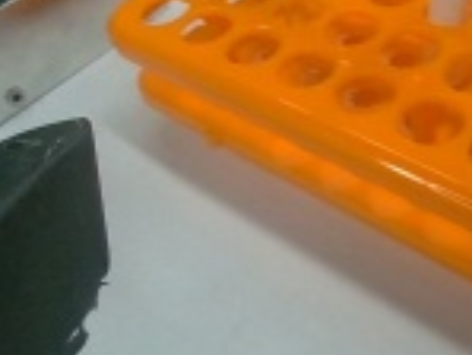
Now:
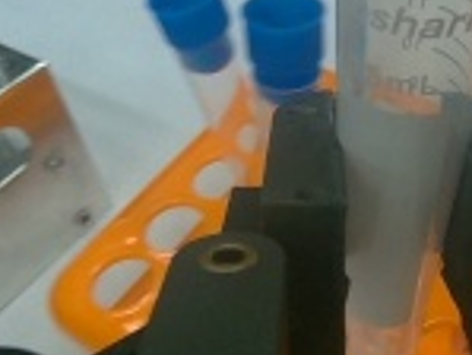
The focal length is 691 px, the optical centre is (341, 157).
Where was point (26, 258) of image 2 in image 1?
[96, 32]
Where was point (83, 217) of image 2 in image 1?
hidden
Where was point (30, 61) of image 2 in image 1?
out of view
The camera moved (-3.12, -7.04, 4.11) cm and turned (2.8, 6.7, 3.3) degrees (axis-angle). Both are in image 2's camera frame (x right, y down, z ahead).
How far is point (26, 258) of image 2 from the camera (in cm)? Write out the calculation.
Match in image 1: (96, 32)
Lens distortion: small
With the camera's turn undone = (96, 32) rotated by (-2.8, -6.7, -3.3) degrees = (-3, 78)
Parallax in y = 78 − 258 = -180 px
Pixels from centre = 78 − 157 = -79 px
Depth = (focal length × move down − pixels from centre × move ahead) / parallax = (691 × (-7.04) − (-79) × 4.11) / (-180) = (-4864.64 − (-324.69)) / (-180) = -4539.95 / (-180) = 25.2 cm
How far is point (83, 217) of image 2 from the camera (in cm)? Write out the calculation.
Match in image 1: hidden, so can't triangulate
Estimated depth ≈ 27.0 cm
